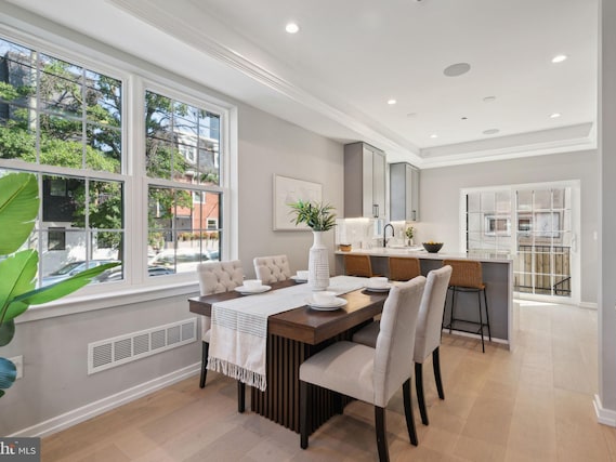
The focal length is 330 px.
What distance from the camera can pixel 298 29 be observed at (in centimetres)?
276

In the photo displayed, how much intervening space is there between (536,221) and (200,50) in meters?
6.05

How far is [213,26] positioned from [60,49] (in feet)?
3.63

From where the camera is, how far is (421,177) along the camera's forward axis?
281 inches

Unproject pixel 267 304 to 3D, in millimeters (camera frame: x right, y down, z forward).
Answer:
(-272, 503, 2234)

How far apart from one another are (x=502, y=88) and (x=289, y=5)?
2.78 m

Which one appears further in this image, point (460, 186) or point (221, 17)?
point (460, 186)

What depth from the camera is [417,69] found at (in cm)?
341

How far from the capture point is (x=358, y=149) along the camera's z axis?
5042 mm

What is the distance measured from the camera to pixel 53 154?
7.74 ft

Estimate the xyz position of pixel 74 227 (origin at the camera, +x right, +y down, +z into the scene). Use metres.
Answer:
(-1.74, -0.02, 2.45)

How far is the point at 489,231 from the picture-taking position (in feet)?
20.7

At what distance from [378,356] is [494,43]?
2933mm

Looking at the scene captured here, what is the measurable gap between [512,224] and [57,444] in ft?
22.4

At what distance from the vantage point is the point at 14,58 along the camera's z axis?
2208mm

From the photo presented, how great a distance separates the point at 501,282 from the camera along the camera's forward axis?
379 cm

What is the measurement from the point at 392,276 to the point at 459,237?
10.3ft

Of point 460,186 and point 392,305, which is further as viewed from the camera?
point 460,186

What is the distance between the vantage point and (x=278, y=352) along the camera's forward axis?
2235mm

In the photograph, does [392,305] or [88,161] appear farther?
[88,161]

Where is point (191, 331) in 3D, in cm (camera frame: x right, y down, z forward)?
(-108, 94, 305)

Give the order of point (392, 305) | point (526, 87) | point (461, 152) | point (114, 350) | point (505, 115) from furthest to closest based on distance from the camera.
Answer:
point (461, 152) → point (505, 115) → point (526, 87) → point (114, 350) → point (392, 305)

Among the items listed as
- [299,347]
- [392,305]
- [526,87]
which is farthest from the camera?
[526,87]
